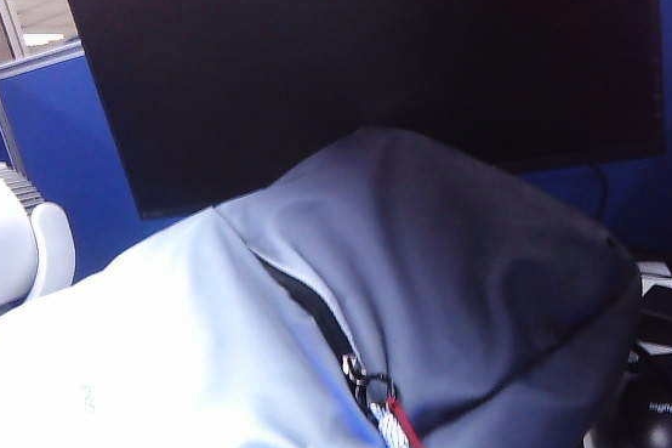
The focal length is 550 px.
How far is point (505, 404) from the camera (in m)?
0.303
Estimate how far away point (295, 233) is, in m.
0.382
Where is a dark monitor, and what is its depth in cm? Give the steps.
Location: (231, 68)
Opposite edges: (100, 90), (661, 90)
Size in pixels = 661 - 100 = 561 px
Physical size: about 62.6 cm
Depth = focal length * physical size / size in pixels = 550 * 62.6 / 561 = 61.4 cm
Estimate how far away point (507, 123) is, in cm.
54.8
